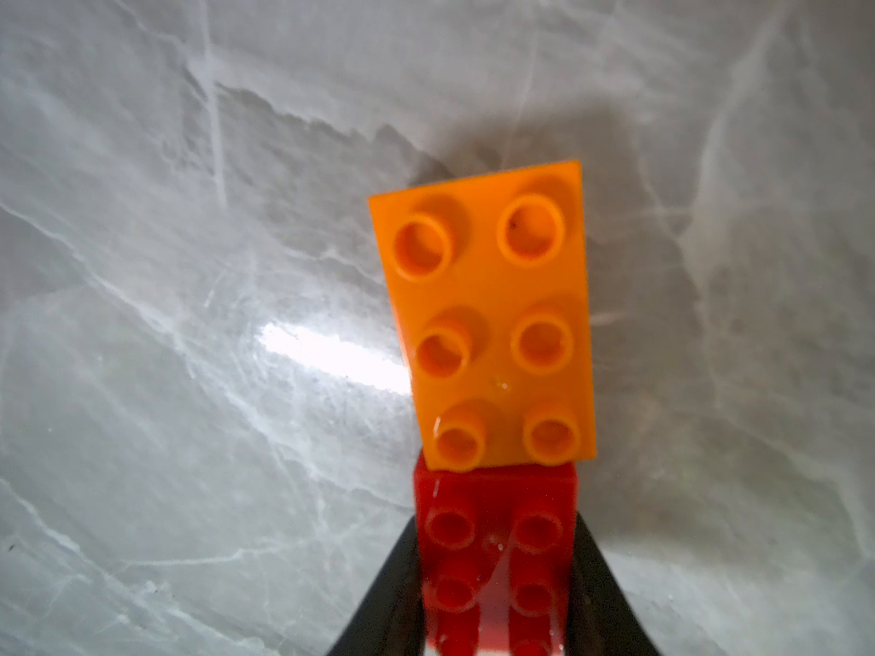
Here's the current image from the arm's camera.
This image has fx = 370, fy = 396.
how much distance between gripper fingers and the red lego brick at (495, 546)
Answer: 22 millimetres
